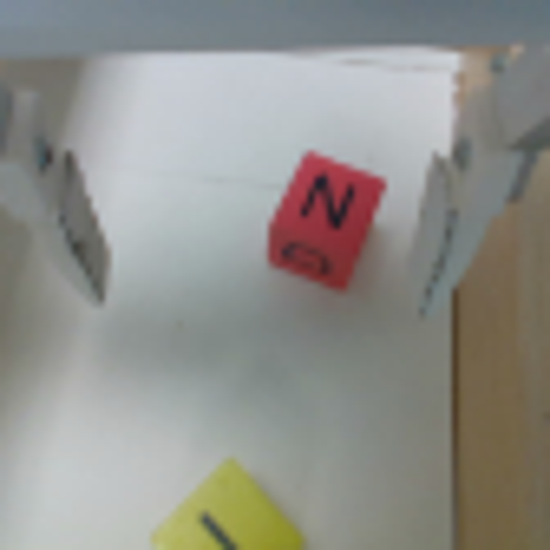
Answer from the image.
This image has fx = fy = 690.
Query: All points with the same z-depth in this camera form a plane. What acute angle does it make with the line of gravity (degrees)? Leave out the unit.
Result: 65
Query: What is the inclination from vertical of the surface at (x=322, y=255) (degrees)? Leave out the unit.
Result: 0
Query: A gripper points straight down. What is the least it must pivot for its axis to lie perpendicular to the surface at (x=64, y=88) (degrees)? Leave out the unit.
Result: 0
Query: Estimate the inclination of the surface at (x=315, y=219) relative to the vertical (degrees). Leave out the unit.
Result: 86
